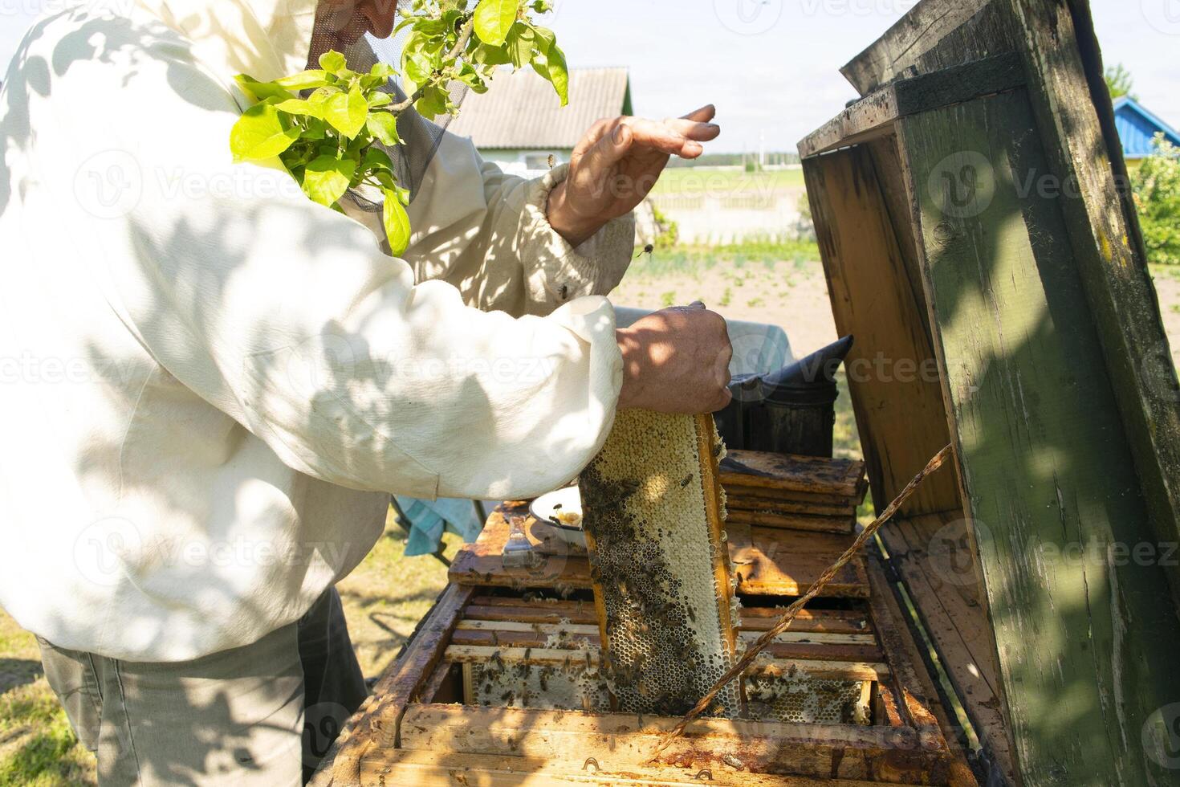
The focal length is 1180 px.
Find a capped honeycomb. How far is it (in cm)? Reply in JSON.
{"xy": [660, 563], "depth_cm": 125.3}
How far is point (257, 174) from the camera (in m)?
0.992
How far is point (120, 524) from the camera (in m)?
1.084
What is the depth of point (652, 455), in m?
1.235
